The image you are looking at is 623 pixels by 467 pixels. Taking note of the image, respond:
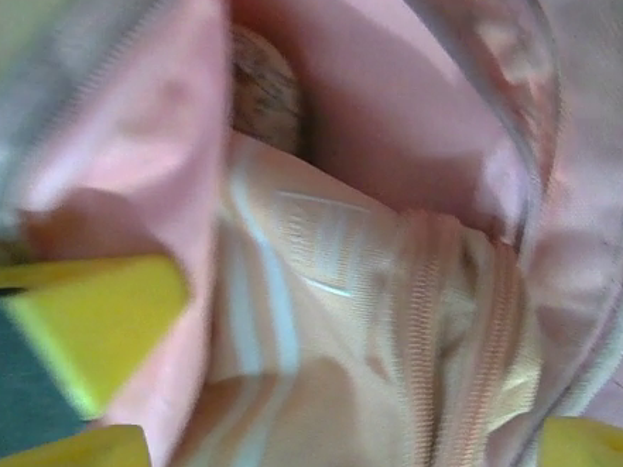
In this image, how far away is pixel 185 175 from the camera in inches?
5.60

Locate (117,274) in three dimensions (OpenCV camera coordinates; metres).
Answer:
(-0.047, 0.010, 0.136)

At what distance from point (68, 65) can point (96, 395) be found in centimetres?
7.4

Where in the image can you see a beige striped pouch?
[329, 380]

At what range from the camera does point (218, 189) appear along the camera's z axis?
5.89 inches

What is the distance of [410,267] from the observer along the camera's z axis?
123 millimetres

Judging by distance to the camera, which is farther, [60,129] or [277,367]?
[277,367]

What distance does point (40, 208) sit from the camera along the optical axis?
5.09 inches

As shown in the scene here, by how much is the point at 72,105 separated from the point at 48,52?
0.035 ft

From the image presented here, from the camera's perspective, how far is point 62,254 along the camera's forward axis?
140 millimetres

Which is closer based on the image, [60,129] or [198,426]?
[60,129]

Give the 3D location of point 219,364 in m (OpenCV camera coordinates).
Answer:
(-0.029, 0.042, 0.178)

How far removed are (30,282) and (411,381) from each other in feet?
0.295

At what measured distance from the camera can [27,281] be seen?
0.131m

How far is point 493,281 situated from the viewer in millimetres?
124

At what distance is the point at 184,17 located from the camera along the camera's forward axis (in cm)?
12.0

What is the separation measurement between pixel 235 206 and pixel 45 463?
8.5 cm
